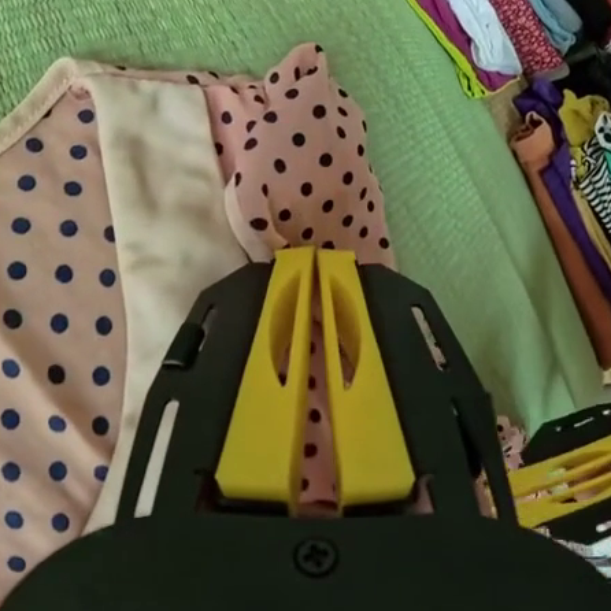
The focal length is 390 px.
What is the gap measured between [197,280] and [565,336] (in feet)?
1.52

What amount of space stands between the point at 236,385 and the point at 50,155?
0.12 meters

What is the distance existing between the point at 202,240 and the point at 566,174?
0.47 metres

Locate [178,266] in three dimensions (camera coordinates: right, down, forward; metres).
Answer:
(-0.051, -0.015, 0.151)

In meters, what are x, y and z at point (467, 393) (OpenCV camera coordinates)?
(0.035, 0.020, 0.079)

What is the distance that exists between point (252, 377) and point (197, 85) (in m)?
0.15

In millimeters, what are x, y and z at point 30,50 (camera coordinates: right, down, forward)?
(-122, -107, 120)

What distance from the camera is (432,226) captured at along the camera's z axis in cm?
27.4

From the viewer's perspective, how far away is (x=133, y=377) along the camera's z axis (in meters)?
0.14

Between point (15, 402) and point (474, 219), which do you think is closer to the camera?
point (15, 402)

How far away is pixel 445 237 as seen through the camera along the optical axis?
28.3 centimetres

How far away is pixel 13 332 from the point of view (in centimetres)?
11.4

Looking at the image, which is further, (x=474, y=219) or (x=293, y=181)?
(x=474, y=219)

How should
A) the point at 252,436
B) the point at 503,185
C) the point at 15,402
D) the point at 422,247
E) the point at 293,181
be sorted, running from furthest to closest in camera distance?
the point at 503,185 > the point at 422,247 > the point at 293,181 > the point at 15,402 > the point at 252,436

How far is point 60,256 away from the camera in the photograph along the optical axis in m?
0.13

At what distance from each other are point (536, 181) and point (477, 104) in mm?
133

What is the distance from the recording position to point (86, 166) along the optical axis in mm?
137

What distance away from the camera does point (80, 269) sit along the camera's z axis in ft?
0.44

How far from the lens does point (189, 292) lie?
0.499 feet

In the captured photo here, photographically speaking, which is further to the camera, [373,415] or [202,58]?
[202,58]

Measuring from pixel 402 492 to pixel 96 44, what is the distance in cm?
20.4

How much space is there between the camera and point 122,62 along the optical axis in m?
0.15

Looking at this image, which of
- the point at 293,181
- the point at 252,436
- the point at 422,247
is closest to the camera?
the point at 252,436
